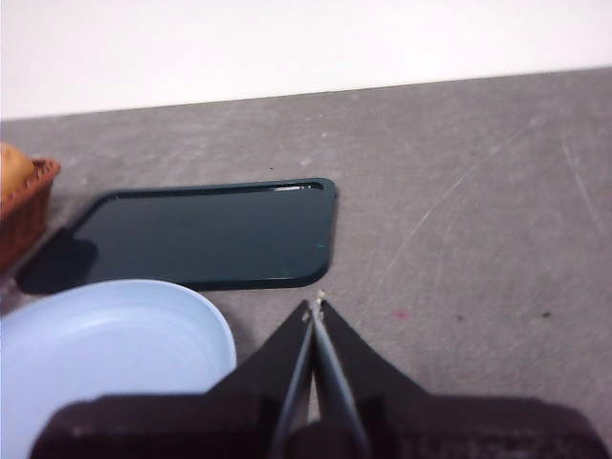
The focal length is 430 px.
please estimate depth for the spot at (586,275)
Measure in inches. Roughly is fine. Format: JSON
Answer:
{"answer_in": 12}
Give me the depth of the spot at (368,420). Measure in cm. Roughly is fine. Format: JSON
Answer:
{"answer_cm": 7}
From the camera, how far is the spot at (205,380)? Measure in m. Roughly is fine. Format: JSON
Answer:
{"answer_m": 0.26}
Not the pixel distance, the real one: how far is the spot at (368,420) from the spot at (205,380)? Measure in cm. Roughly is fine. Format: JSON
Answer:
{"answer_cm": 22}
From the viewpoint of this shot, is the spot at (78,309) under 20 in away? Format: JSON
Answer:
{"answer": true}
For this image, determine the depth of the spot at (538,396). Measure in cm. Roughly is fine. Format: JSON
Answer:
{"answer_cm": 23}
